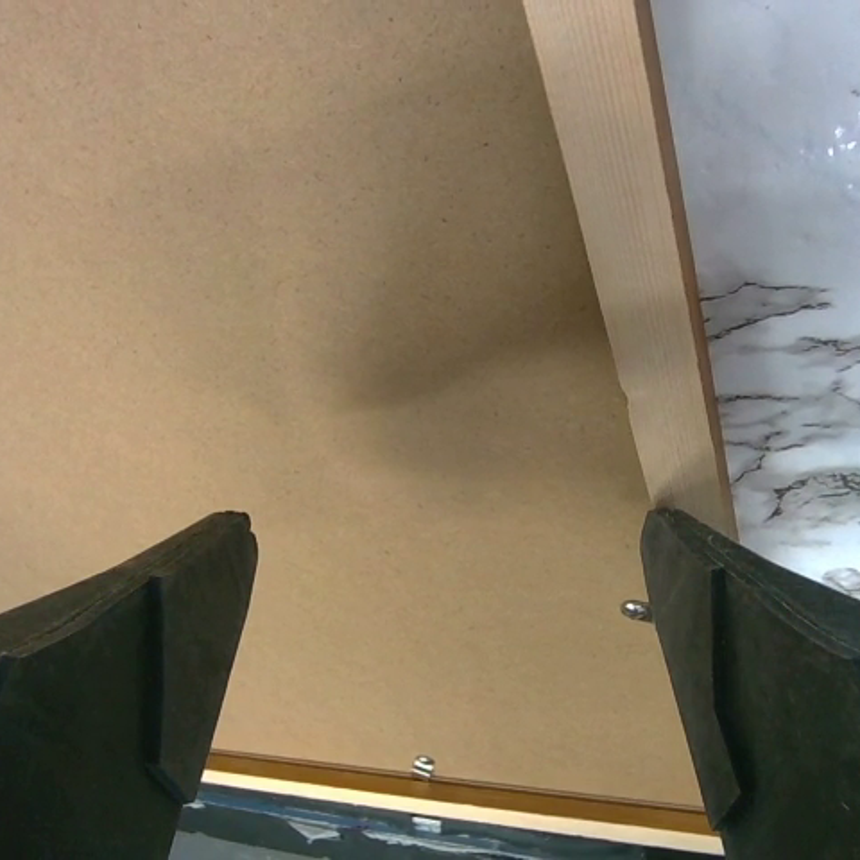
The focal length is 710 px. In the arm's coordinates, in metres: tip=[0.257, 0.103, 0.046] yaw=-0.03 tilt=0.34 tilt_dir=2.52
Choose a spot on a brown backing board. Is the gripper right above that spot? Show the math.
Brown backing board: pixel (242, 255)
Spot straight below the gripper: (486, 436)
Offset right in the picture ~ -0.058 m
Offset up in the picture ~ 0.039 m
Picture right, in the arm's axes = (cos(yaw), sin(yaw)) = (cos(-0.03), sin(-0.03)) = (1.000, -0.030)
Picture up, in the arm's axes = (-sin(yaw), cos(yaw)) = (0.030, 1.000)
Move = offset right * picture right + offset up * picture up = -0.058 * (1.000, -0.030) + 0.039 * (0.030, 1.000) = (-0.057, 0.041) m
Goal = tip + move = (0.257, 0.103) + (-0.057, 0.041) = (0.200, 0.144) m
Length of the move = sqrt((-0.057)**2 + 0.041**2) = 0.070 m
Lined up (within 0.02 m)? 0.070 >= 0.02, so no
